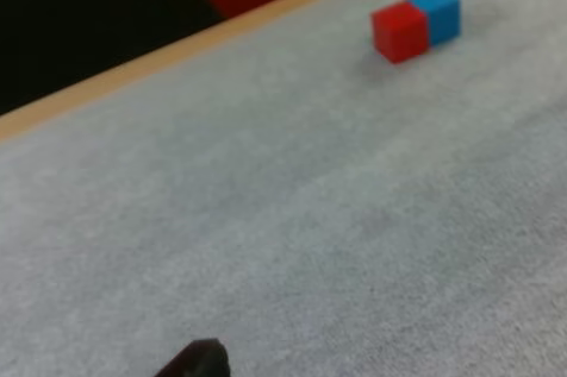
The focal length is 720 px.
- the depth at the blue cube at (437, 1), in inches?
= 27
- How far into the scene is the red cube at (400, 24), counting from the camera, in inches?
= 26
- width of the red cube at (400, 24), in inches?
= 2
